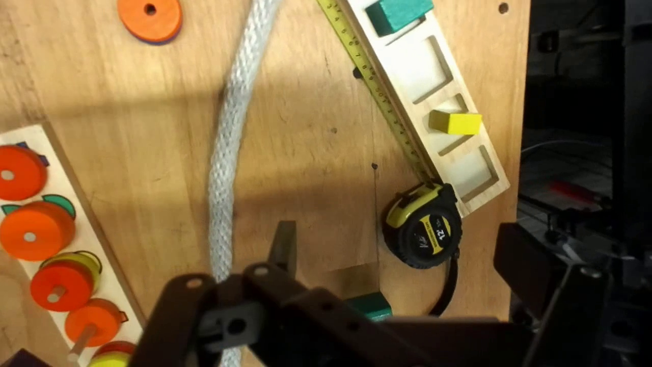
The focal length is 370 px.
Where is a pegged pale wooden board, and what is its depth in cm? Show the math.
Position in the image: (56, 179)
Edge pixels: (24, 270), (97, 232)
Size in pixels = √((97 - 24)² + (270 - 232)²) = 82 px
Physical size ≈ 5.6 cm
Depth = focal length × physical size / size in pixels = 370 × 5.6 / 82 = 25.3 cm
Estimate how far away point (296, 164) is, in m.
0.295
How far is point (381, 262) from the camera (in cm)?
33.3
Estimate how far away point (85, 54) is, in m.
0.247
